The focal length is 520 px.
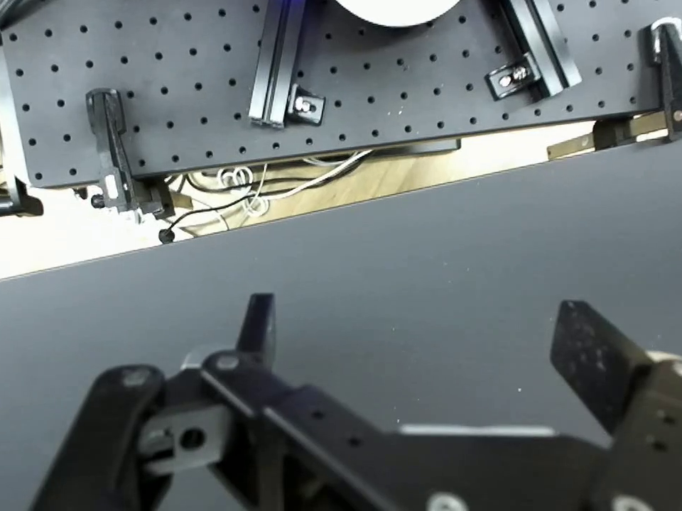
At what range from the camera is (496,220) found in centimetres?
49.7

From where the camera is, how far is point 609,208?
0.506 metres

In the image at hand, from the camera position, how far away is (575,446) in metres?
0.096

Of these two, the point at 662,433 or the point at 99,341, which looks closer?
the point at 662,433

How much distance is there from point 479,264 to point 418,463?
1.432ft

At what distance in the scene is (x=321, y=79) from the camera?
0.509 metres

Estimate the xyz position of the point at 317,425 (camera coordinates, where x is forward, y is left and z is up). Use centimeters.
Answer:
(8.8, 0.4, -2.9)

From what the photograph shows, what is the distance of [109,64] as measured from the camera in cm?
49.0

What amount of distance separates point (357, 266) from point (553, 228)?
0.189 m

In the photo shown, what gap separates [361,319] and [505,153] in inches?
28.77

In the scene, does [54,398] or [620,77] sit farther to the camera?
[620,77]

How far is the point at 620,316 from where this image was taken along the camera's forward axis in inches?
20.28

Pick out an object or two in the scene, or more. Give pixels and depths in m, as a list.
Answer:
- perforated black mounting board [195,77]: 0.499 m

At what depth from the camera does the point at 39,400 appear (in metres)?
0.472

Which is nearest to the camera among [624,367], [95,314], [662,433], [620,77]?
[662,433]

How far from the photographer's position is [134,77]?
49.4cm

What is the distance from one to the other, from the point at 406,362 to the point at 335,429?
42.3 cm

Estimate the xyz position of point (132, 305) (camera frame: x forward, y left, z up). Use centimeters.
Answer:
(47.1, 19.2, -4.6)
